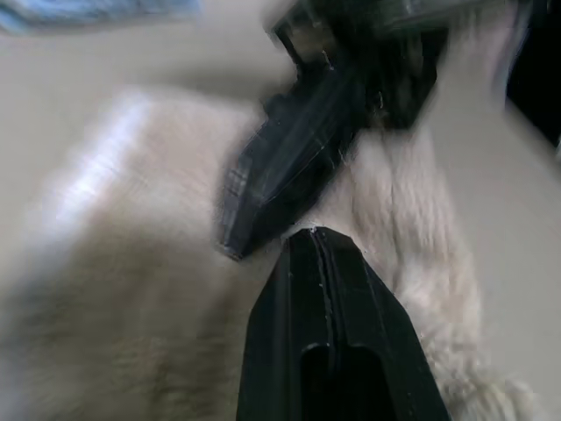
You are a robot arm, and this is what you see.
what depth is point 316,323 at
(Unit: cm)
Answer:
About 6.1 centimetres.
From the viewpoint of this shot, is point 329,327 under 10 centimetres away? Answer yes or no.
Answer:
Yes.
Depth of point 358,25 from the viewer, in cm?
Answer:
About 10.1 centimetres.
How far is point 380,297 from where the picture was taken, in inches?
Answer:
About 2.7 inches.
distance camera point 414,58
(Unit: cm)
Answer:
About 11.3 centimetres.
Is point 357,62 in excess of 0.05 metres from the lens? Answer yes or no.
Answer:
Yes.
